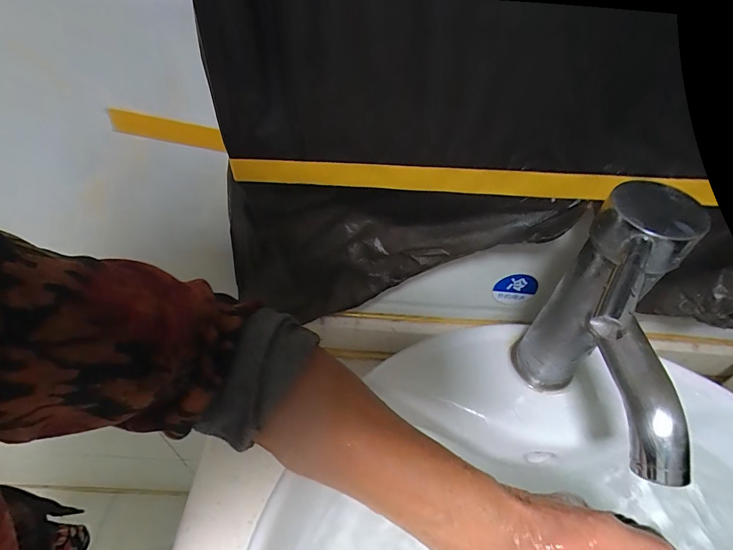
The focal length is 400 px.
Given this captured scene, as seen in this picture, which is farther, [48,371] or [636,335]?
[636,335]

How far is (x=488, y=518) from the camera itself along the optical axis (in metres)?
0.23

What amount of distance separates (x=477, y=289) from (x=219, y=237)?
287mm

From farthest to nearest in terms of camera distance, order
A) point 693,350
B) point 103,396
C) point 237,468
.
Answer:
point 693,350, point 237,468, point 103,396

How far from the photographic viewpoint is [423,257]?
1.219 feet

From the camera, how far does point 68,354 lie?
17.2 centimetres

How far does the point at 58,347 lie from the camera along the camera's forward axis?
0.17 meters

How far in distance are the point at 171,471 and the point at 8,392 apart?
90.4cm

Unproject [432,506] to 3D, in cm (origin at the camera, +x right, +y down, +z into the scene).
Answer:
(3.9, 13.7, 23.4)

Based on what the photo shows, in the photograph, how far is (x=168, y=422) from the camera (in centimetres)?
23.8

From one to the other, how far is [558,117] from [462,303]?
0.776ft

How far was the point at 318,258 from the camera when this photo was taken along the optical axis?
1.325ft

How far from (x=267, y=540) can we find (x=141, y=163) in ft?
1.03

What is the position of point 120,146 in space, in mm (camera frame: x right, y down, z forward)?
(-209, -109, 336)

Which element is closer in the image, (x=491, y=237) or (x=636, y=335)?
(x=636, y=335)

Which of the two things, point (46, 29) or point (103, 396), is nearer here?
point (103, 396)

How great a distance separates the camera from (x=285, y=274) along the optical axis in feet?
1.39

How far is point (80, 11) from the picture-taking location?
0.781 ft

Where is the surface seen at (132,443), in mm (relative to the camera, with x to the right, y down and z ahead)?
(-508, 364, 858)

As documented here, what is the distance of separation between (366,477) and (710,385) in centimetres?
30.3

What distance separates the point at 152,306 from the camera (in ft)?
0.70

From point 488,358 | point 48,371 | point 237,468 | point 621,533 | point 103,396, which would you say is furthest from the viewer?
point 237,468
